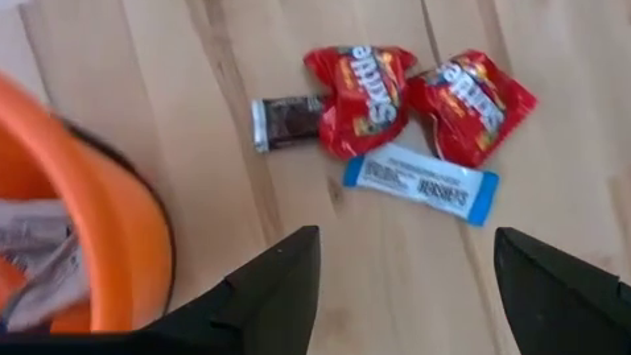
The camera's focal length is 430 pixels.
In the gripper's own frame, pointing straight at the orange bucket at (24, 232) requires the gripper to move down.
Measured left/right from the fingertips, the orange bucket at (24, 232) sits 18 centimeters to the left.
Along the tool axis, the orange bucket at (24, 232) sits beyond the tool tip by 8 centimeters.
